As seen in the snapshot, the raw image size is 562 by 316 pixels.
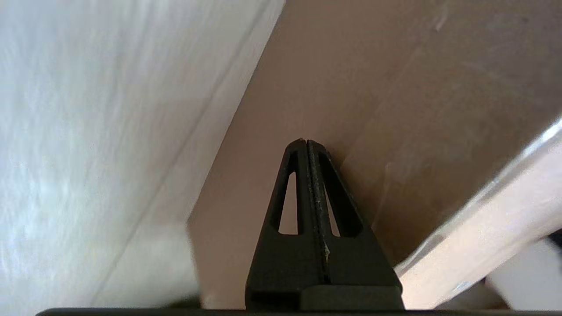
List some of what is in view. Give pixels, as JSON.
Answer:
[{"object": "cardboard wall", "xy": [373, 87]}]

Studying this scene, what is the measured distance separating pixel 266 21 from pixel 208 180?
0.140 metres

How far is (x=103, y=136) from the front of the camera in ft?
0.574

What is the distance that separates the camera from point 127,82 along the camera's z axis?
154 mm

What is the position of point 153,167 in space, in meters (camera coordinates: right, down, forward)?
(-0.095, 0.004, 0.214)

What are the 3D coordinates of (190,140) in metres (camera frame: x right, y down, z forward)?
(-0.066, -0.016, 0.209)

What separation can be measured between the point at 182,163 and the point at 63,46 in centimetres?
11.2

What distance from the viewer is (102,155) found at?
18.5 cm

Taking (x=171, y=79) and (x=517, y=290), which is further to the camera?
(x=517, y=290)

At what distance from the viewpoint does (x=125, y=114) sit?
169mm

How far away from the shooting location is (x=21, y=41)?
121 mm

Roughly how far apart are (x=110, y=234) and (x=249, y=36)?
213 mm

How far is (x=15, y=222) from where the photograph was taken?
0.200 meters

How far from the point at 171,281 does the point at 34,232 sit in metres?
0.222

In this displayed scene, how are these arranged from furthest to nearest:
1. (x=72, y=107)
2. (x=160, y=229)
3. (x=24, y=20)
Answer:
(x=160, y=229) → (x=72, y=107) → (x=24, y=20)

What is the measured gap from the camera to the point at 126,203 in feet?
0.767

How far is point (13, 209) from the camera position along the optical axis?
0.190m

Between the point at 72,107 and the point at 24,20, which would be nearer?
the point at 24,20
